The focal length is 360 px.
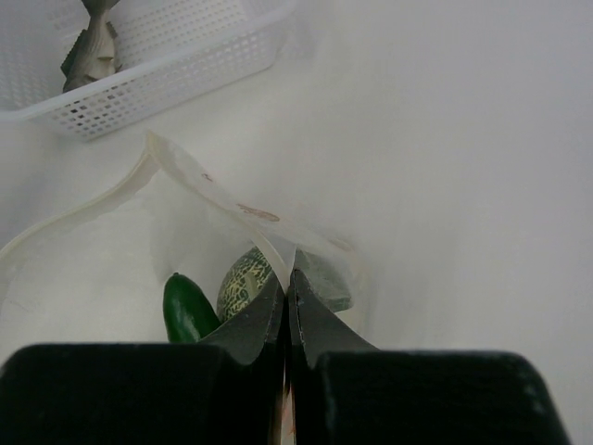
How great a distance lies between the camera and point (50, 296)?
403 mm

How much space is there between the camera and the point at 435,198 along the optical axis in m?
0.40

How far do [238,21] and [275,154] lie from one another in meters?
0.22

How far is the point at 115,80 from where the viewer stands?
359 mm

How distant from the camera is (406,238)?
383 millimetres

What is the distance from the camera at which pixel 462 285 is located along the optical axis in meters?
0.36

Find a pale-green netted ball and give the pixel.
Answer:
(243, 283)

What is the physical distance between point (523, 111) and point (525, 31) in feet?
0.42

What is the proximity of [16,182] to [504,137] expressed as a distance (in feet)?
1.95

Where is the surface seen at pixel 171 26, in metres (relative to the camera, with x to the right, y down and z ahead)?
(-0.177, -0.283, 0.511)

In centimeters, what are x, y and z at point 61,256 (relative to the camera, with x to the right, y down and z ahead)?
(-27.6, 3.6, 42.3)

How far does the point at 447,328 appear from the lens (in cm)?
34.8

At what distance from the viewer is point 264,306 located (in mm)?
103

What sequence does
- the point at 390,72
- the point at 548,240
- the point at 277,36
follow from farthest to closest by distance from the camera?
the point at 390,72
the point at 277,36
the point at 548,240

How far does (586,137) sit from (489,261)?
0.19 meters

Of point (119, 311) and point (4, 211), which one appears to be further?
point (4, 211)

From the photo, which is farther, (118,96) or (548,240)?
(118,96)

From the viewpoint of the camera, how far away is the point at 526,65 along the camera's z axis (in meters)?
0.45

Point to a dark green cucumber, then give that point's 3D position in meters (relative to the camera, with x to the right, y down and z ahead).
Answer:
[187,309], at (-0.079, 0.061, 0.265)
